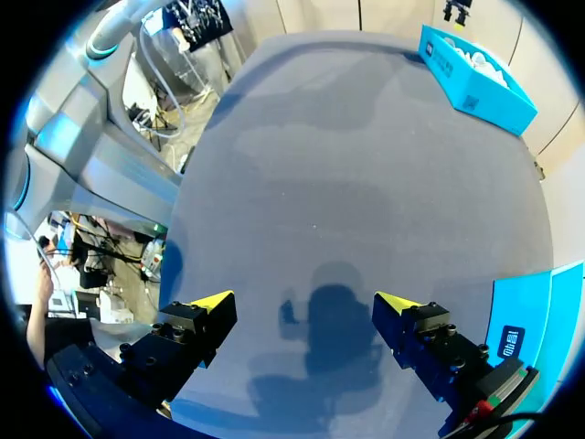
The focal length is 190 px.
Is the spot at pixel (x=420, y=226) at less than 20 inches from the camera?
Yes.

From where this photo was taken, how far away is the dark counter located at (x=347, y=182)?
29.9 centimeters from the camera.

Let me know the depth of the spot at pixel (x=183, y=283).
Roughly 29.9 centimeters.

